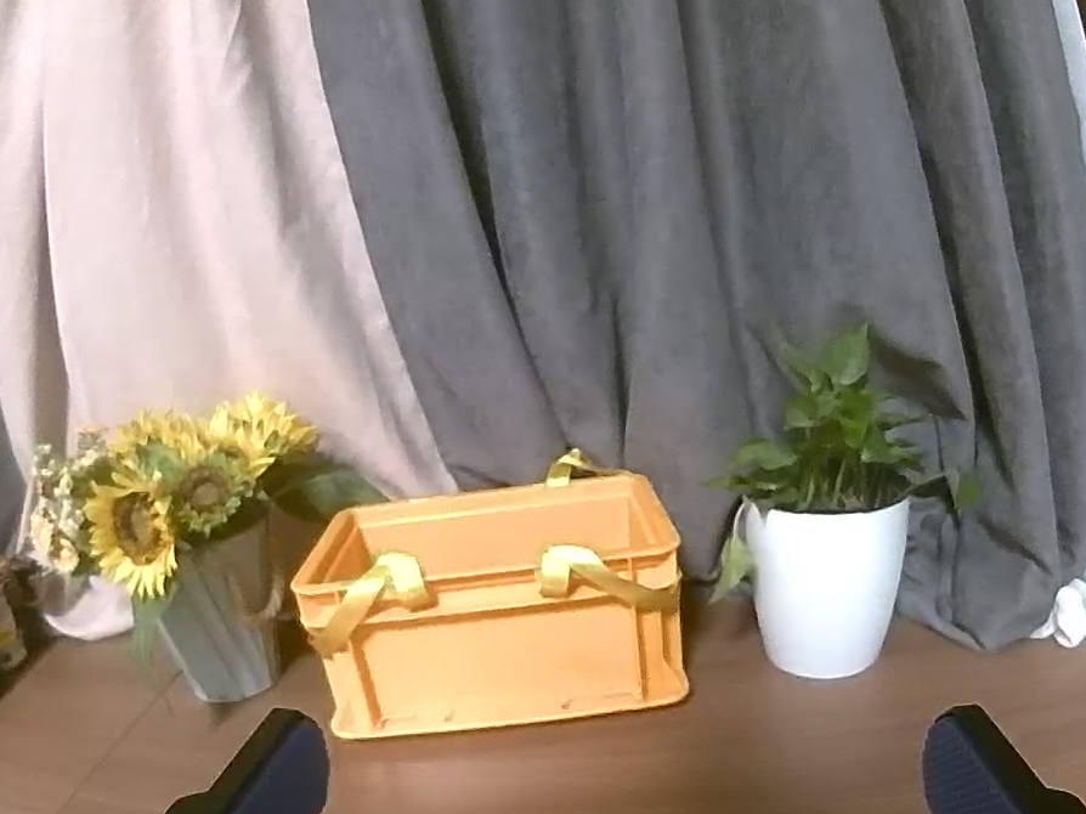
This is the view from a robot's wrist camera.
(1) Turning the photo upside down by spinning it 180 degrees, on which side would the white potted plant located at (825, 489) appear, left or right?
Solution: left
(2) Looking at this photo's reflection in a mirror, which side of the picture is the white potted plant on, right or left?
Solution: left
